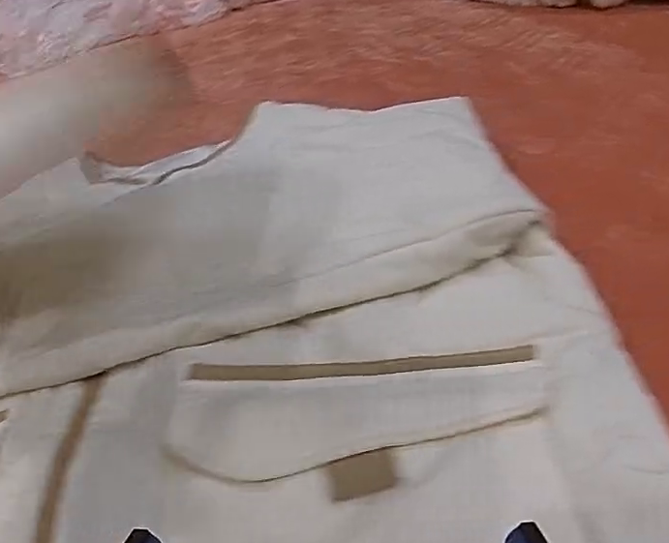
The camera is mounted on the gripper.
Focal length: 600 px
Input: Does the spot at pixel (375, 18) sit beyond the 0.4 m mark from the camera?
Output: yep
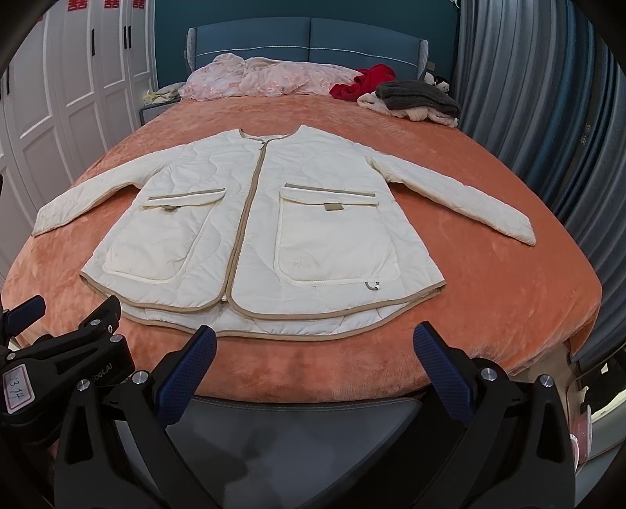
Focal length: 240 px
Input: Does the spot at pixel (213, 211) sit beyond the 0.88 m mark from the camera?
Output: nope
